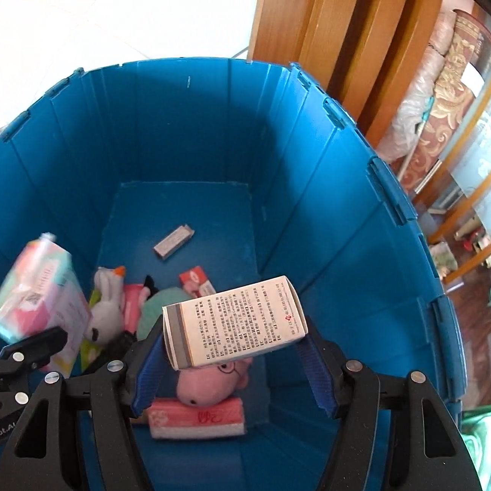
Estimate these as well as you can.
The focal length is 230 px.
Which one is closer to the lens, the white rabbit plush @ <108, 302> or the small grey box @ <174, 242>, in this image?
=> Going with the white rabbit plush.
Tell me the distance from the viewpoint to the pink pack @ <198, 419>. Answer in millimetres.
=> 220 mm or so.
Looking at the white medicine box @ <236, 321>, how wide is it? Answer in millimetres.
=> 30 mm wide.
Seen from the camera, which is farther off, the white medicine box @ <236, 321> or the red-white box @ <198, 281>?
=> It's the red-white box.
